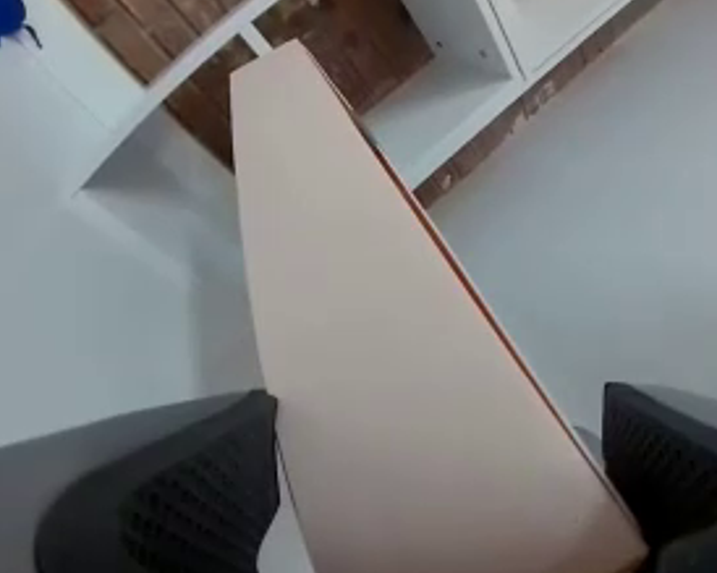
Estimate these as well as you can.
1. Depth reading at the box located at column 399, row 378?
a. 1.4 centimeters b. 4.7 centimeters c. 2.6 centimeters d. 8.6 centimeters
d. 8.6 centimeters
2. Need to know the nearer one: the spot at pixel column 566, row 137 or the spot at pixel column 710, row 181.
a. the spot at pixel column 566, row 137 b. the spot at pixel column 710, row 181
b. the spot at pixel column 710, row 181
3. What is the depth value of the spot at pixel column 168, row 286?
a. 10.8 centimeters b. 5.3 centimeters c. 21.9 centimeters d. 44.3 centimeters
d. 44.3 centimeters
4. Give me the direct distance from the box located at column 399, row 378 to the spot at pixel column 412, row 425.
a. 2.1 centimeters b. 1.0 centimeters
b. 1.0 centimeters
5. Tell me the distance from the camera to the spot at pixel column 412, row 425.
a. 14.3 centimeters b. 8.0 centimeters
b. 8.0 centimeters
6. How far away from the viewer does the spot at pixel column 464, row 380 sit?
a. 4.0 centimeters b. 7.9 centimeters c. 2.0 centimeters d. 1.0 centimeters
b. 7.9 centimeters
